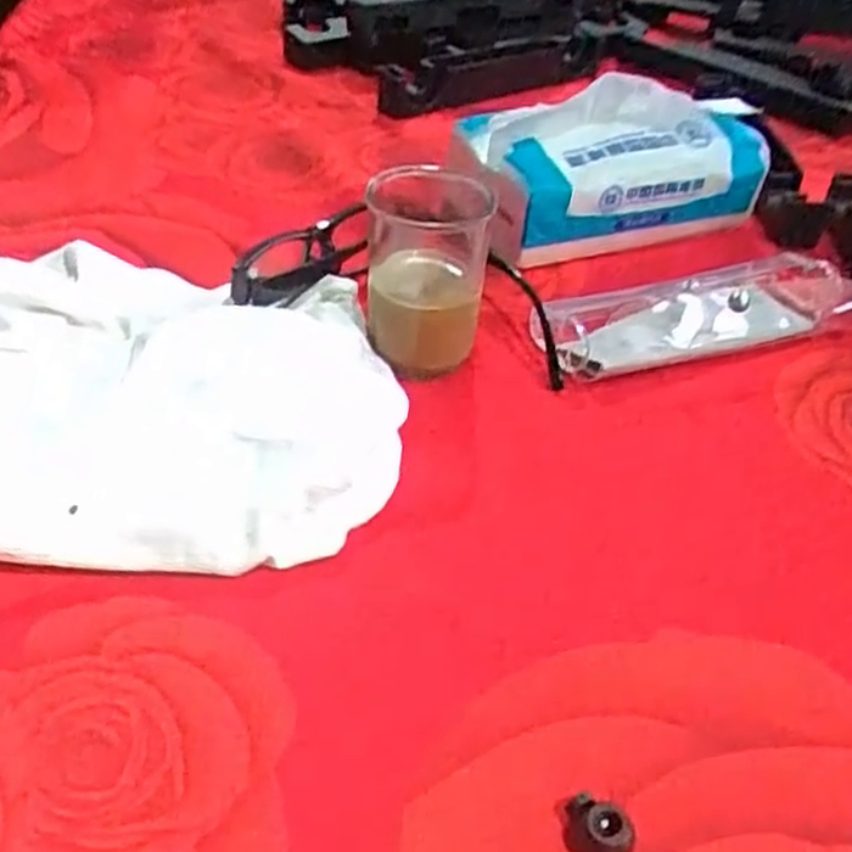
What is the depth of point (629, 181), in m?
0.45
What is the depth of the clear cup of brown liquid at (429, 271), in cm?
39.0
